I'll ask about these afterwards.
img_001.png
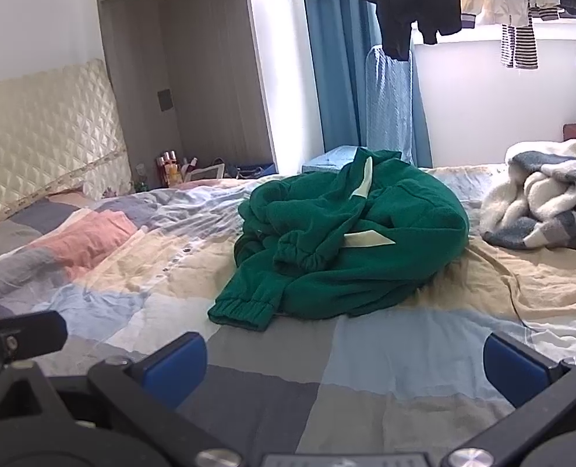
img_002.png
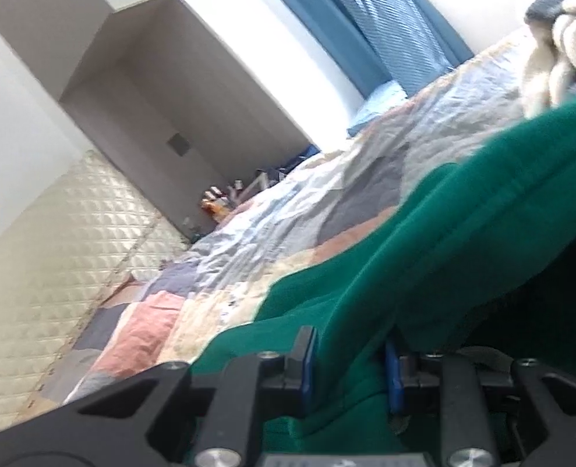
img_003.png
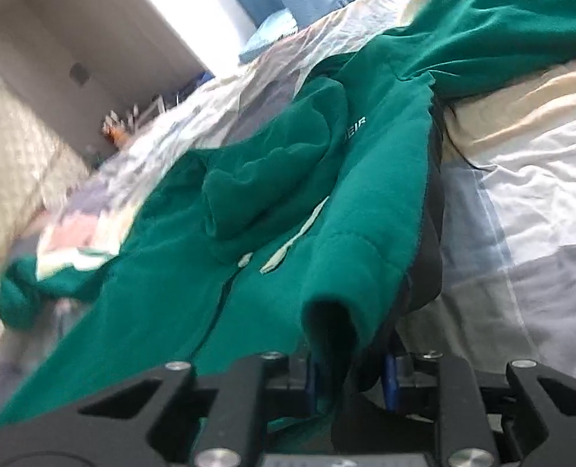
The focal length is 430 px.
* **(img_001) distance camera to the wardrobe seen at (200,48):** 6 ft
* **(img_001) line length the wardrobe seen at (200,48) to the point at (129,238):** 4 ft
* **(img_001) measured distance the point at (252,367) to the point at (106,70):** 5 ft
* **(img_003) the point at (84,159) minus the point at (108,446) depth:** 5 ft
